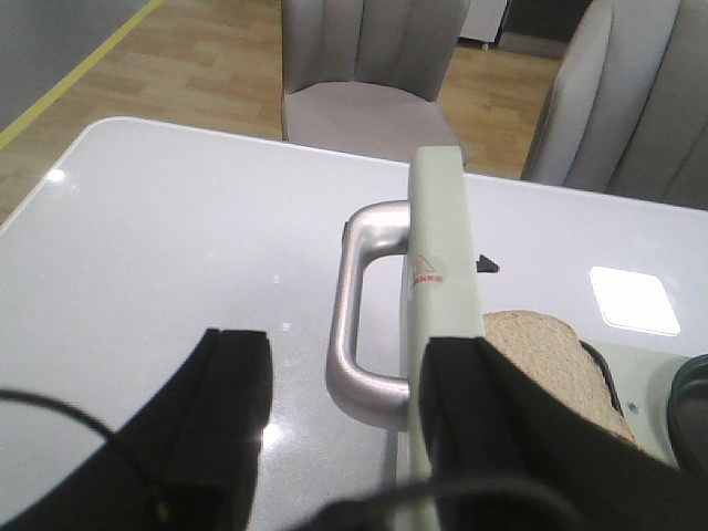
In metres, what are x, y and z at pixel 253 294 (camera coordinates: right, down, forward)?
(-0.103, 0.055, 0.553)

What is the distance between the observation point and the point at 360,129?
4.646 feet

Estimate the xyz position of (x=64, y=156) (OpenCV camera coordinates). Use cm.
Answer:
(-35.4, -10.3, 66.7)

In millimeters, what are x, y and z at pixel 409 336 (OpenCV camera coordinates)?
(26, 45, 256)

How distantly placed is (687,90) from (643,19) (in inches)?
6.86

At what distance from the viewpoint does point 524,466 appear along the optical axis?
0.076 metres

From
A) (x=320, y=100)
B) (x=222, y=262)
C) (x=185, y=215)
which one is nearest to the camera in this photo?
(x=222, y=262)

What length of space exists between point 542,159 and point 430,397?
1142 mm

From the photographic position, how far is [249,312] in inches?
21.08

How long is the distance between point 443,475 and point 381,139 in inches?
53.09

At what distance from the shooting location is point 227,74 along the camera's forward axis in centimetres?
260.9

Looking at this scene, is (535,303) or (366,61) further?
(366,61)

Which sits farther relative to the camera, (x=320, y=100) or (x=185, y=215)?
(x=320, y=100)

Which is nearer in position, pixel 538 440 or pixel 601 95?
pixel 538 440

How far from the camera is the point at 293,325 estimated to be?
0.531m

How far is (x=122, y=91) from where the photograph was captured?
236.1cm

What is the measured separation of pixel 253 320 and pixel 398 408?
1.059ft

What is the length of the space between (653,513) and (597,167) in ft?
4.257

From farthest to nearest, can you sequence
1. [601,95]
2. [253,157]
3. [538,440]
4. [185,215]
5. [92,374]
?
[601,95] → [253,157] → [185,215] → [92,374] → [538,440]

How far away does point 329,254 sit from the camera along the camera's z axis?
612 millimetres

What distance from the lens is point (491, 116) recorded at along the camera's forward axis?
261.3 cm

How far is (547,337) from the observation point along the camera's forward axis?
0.468 meters
